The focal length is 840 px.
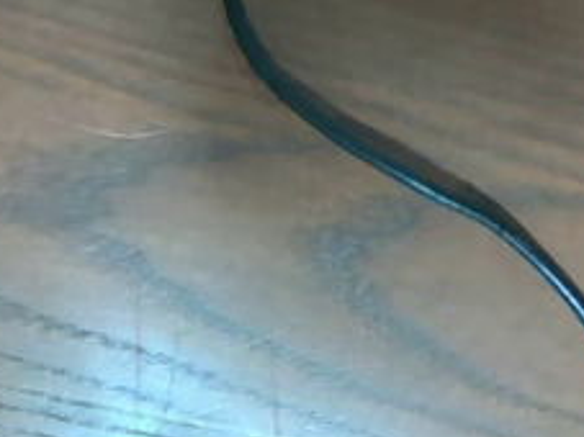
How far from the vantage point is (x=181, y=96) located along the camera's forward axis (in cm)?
27.8

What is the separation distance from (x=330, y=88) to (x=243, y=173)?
0.134 feet

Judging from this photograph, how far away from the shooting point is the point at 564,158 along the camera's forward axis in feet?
0.925

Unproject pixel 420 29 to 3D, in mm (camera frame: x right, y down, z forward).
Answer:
(44, -64, 279)

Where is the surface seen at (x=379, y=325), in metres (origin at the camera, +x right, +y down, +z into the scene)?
(0.029, 0.035, 0.282)

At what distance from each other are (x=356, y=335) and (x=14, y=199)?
0.399ft

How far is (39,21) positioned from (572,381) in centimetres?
21.5

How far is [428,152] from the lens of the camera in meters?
0.281

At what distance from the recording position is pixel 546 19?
0.280 metres

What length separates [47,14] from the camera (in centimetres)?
27.6

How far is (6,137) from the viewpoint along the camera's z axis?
27.7 centimetres

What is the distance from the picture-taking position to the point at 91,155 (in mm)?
278

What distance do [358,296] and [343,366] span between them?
23mm

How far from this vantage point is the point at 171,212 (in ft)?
0.916

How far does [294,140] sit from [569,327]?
111 millimetres

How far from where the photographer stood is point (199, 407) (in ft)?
0.924

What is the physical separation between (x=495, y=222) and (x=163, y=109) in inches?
4.61

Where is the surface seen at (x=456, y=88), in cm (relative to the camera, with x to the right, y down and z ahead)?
(5.6, -4.4, 28.0)
